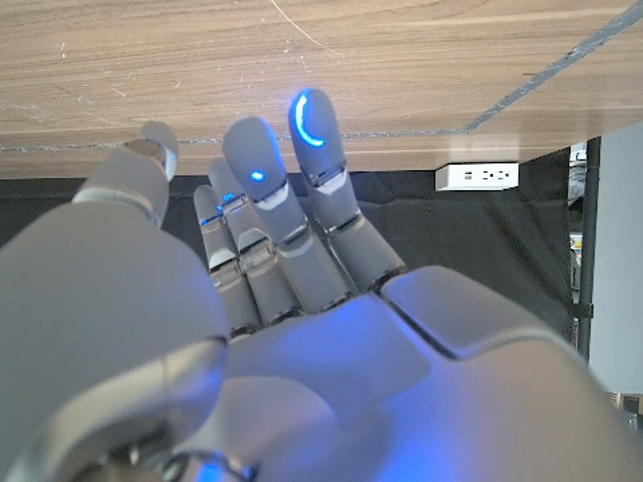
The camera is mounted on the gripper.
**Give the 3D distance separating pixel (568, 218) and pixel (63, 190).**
46.9 inches.

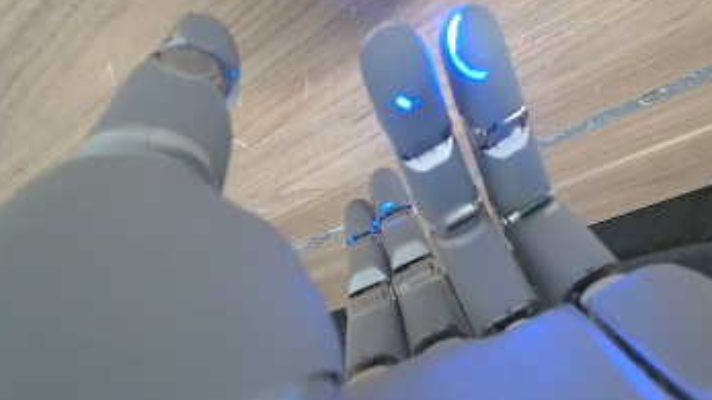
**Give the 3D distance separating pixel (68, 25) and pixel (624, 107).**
13.5 inches.

